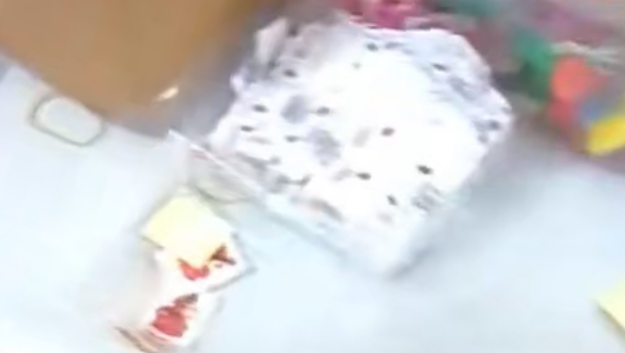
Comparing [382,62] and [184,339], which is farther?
[382,62]

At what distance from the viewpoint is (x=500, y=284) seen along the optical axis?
491 millimetres

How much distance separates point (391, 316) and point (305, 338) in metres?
0.044

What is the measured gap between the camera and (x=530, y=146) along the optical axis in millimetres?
530

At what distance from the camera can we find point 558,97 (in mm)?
525

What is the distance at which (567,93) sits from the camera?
0.525 m

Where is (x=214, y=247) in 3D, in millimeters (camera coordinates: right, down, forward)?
(-52, 37, 518)

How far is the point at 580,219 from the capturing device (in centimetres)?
50.9

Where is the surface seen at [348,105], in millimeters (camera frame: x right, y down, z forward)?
(19, -38, 533)

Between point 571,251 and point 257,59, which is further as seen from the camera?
point 257,59

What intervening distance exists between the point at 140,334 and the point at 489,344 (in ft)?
0.559

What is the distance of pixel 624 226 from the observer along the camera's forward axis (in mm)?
509

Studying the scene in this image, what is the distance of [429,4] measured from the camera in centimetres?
54.0

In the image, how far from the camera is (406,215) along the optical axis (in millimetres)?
512

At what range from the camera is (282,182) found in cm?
52.4

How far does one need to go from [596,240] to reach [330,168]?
0.138 meters

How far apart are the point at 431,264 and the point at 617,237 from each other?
0.094 meters

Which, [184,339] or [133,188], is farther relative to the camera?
[133,188]

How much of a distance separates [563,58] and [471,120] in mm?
60

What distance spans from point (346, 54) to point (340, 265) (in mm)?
118

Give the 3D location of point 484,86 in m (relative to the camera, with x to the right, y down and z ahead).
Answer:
(0.086, -0.045, 0.502)
